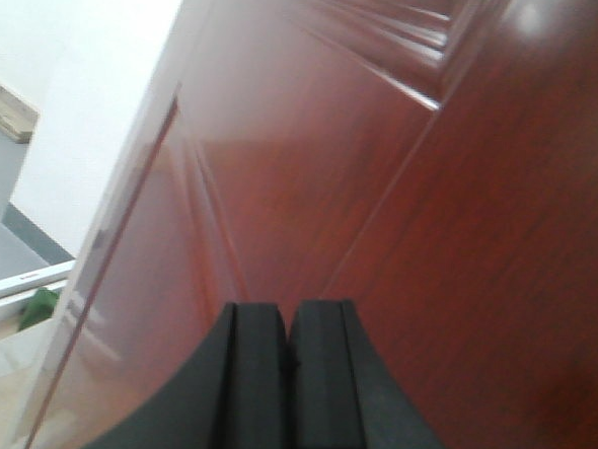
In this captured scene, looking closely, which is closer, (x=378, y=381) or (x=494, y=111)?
(x=378, y=381)

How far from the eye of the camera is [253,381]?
85 mm

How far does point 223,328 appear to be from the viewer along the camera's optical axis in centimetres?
9.8

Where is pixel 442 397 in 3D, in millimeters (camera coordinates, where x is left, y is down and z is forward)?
(-47, 57, 170)

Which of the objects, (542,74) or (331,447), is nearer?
(331,447)

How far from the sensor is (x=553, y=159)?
5.82 inches

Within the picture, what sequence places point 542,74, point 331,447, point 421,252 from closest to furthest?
point 331,447 < point 542,74 < point 421,252

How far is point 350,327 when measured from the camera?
98mm

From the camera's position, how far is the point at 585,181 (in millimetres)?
142

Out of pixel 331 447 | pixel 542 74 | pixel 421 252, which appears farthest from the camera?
pixel 421 252

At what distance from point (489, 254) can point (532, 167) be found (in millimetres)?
30

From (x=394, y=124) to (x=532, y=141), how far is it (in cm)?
5.4

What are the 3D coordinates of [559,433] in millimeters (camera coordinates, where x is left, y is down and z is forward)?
(-75, 60, 149)

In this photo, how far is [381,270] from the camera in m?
0.187

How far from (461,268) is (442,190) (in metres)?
0.027

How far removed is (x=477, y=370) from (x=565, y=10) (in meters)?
0.113

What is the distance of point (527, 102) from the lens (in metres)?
0.153

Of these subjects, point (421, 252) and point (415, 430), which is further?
point (421, 252)

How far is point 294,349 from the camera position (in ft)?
0.312

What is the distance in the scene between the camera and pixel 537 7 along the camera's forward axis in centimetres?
15.5

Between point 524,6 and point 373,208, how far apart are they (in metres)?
0.082

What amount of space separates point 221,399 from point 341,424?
0.060 feet

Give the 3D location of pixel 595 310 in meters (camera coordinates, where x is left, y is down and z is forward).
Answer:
(-0.082, 0.024, 0.142)
